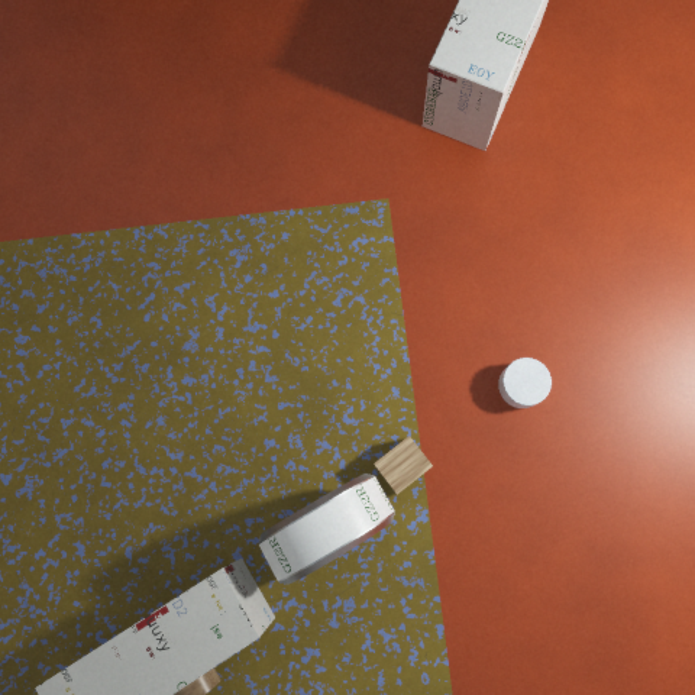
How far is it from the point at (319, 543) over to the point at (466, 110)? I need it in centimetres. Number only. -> 31.8
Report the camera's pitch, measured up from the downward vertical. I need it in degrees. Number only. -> 12
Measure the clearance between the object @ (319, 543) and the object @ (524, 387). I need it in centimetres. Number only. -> 11.1
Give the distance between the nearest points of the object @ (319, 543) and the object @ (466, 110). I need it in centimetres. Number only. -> 26.6
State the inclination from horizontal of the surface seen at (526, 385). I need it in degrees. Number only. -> 0
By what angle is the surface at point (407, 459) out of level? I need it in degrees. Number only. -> 0
